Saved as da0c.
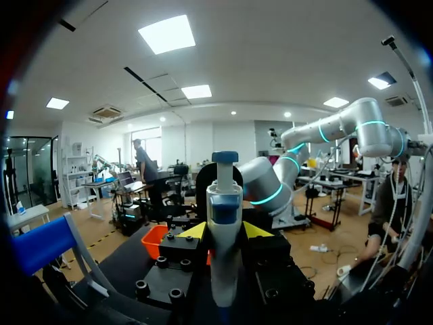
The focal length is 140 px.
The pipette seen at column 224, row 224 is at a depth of 0.11 metres.
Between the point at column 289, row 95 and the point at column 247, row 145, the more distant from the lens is the point at column 247, row 145.
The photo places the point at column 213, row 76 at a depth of 2.29 metres.
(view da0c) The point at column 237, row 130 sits 5.21 metres from the camera.
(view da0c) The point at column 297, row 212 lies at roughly 2.23 metres from the camera.
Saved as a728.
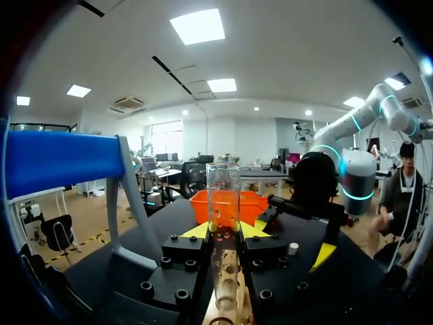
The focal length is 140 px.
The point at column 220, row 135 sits 5.29 metres from the camera.
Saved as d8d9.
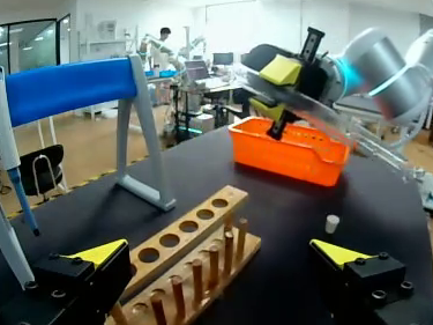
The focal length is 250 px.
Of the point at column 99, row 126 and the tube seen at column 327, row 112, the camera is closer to the tube seen at column 327, row 112.
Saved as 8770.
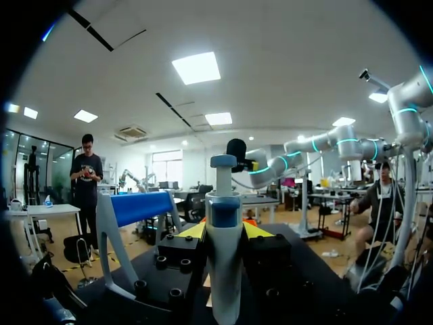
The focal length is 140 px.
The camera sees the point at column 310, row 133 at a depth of 4.10 metres.
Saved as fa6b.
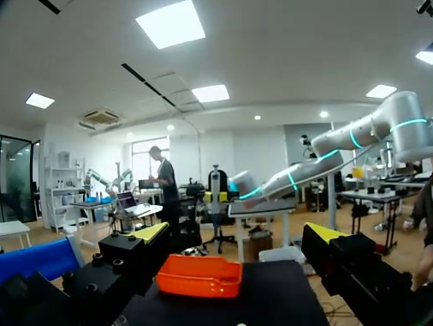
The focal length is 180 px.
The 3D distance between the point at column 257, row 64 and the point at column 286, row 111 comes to 2.09 metres.
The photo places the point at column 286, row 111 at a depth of 4.08 metres.
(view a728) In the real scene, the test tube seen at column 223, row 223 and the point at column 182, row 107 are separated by 4.50 metres, point to point.
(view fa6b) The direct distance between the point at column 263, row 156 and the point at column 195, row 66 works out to 3.58 metres.
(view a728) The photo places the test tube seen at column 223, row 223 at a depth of 0.09 metres.
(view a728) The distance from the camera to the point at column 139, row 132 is 5.16 metres.
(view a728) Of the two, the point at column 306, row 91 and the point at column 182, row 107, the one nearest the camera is the point at column 306, row 91.
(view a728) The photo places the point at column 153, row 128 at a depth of 5.61 metres.
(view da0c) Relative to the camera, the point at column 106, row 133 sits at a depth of 3.95 metres.
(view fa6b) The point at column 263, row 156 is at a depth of 5.23 metres.
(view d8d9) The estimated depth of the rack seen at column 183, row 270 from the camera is 0.30 metres.
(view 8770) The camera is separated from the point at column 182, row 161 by 5.90 metres.
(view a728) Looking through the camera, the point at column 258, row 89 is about 3.06 metres away.
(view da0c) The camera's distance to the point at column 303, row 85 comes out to 2.35 metres.
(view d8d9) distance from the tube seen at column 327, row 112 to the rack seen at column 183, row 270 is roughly 0.25 metres
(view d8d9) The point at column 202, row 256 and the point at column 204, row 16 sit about 6.61 metres from each other.
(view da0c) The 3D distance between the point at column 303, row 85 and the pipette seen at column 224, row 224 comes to 3.39 metres.
